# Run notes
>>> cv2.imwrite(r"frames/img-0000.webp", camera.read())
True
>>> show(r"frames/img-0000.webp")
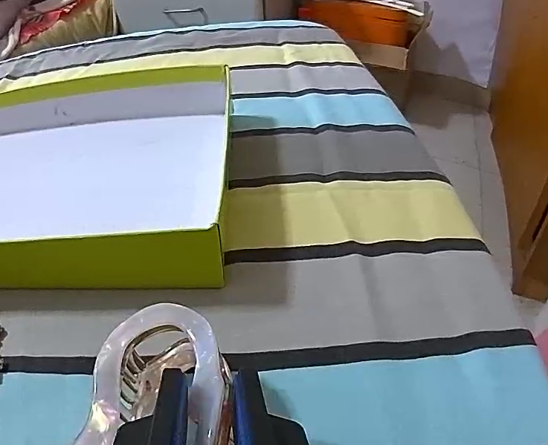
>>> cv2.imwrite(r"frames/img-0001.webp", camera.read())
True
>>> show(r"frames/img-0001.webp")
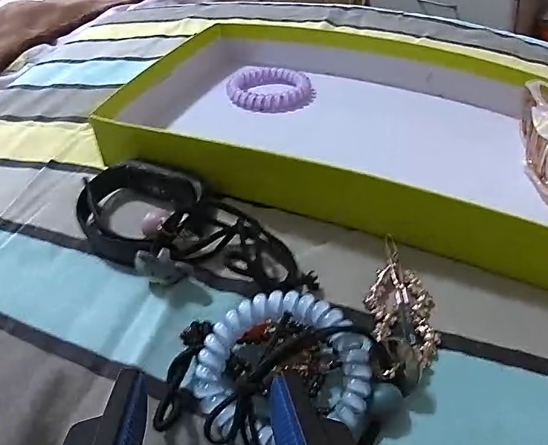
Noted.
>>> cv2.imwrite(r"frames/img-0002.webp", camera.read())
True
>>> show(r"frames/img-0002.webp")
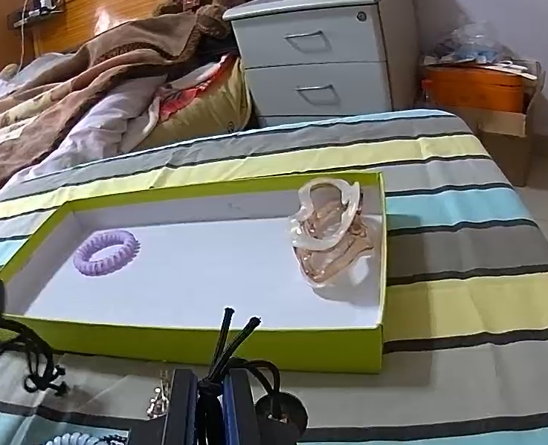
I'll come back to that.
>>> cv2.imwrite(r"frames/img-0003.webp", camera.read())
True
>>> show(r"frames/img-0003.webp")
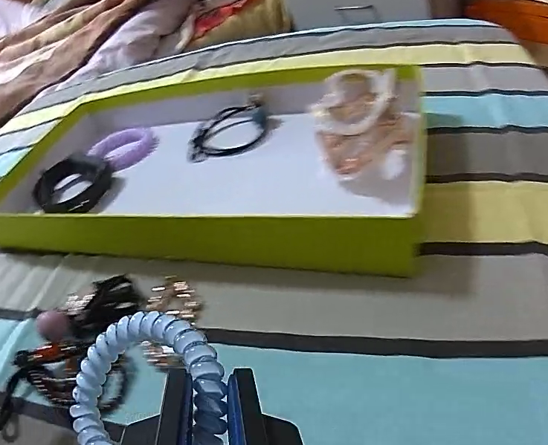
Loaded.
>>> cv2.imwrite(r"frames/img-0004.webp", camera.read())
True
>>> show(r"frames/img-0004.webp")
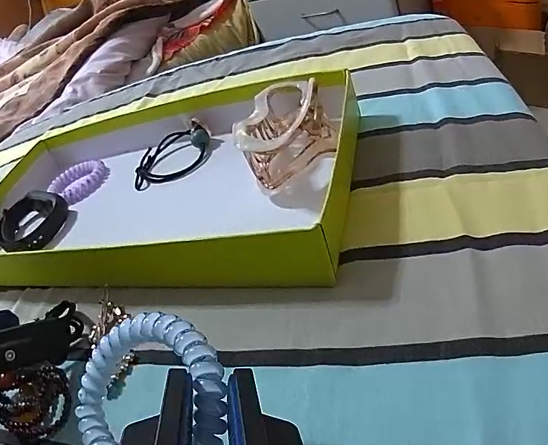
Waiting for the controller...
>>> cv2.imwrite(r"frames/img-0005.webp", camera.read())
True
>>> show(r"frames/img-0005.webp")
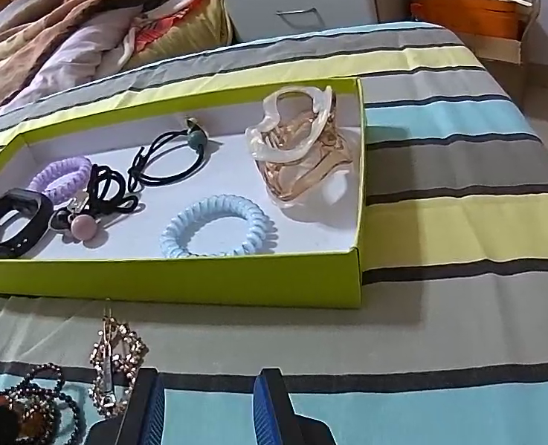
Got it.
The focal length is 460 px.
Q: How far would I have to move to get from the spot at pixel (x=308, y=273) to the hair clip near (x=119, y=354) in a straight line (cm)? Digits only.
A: 9.2
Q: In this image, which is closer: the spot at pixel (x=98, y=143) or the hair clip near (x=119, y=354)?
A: hair clip near (x=119, y=354)
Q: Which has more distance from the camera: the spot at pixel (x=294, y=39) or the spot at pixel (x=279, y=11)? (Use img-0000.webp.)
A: spot at pixel (x=279, y=11)
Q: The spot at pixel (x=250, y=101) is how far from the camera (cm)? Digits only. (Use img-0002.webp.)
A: 122.8
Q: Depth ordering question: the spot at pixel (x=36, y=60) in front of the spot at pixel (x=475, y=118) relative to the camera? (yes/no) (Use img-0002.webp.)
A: no
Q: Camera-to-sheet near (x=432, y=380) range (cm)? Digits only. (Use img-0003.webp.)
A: 15.1
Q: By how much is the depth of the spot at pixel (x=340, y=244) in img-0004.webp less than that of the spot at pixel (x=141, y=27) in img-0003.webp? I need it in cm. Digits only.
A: 67.6
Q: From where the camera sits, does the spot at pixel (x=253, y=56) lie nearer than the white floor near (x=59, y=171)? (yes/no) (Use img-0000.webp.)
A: no
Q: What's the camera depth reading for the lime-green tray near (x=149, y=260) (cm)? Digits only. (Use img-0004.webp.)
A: 20.6
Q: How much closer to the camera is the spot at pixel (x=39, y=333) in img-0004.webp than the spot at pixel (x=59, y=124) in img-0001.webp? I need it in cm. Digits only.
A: 11.0
